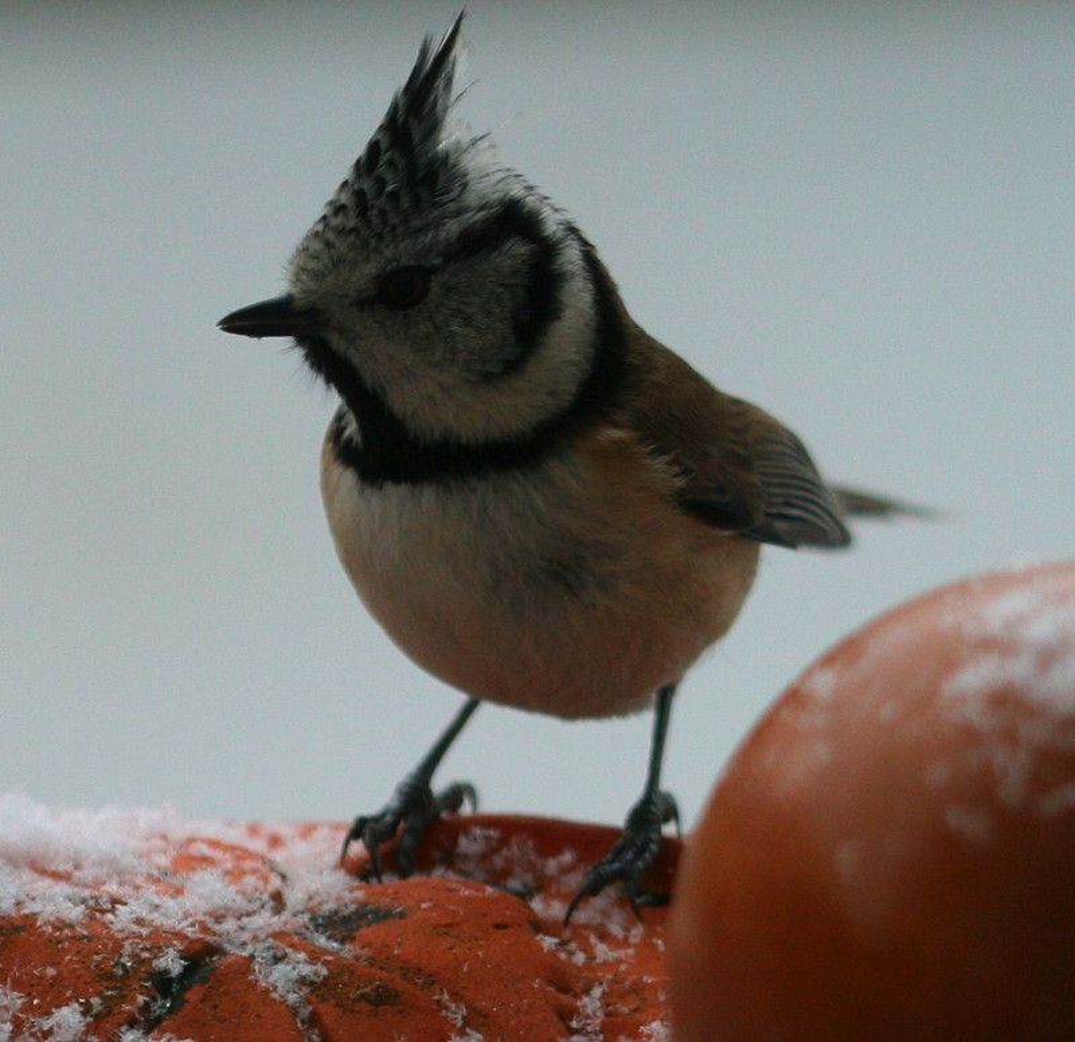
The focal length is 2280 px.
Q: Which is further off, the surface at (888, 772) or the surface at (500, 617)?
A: surface at (500, 617)
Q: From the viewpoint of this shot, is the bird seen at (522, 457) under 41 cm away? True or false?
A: true
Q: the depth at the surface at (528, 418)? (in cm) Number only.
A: 27.5
